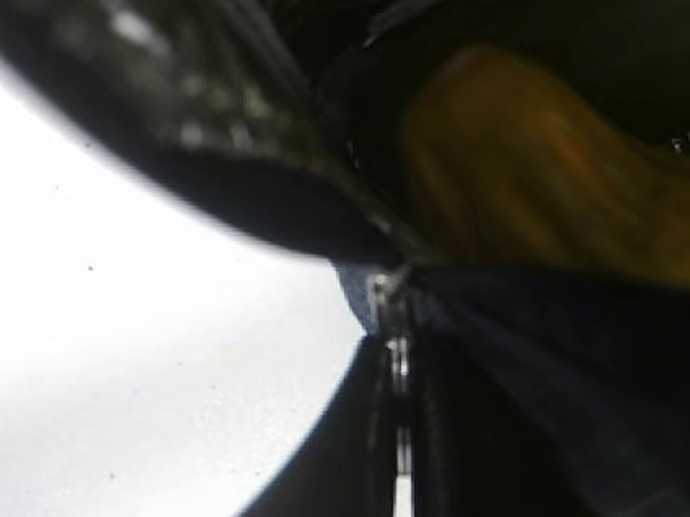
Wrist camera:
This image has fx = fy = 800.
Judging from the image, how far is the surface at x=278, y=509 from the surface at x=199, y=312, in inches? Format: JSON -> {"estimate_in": 5.2}
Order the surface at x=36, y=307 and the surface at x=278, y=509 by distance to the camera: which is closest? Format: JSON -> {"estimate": "surface at x=278, y=509"}
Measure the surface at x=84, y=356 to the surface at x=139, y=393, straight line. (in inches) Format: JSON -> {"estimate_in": 0.7}
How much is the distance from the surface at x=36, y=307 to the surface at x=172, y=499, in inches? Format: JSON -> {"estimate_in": 2.4}
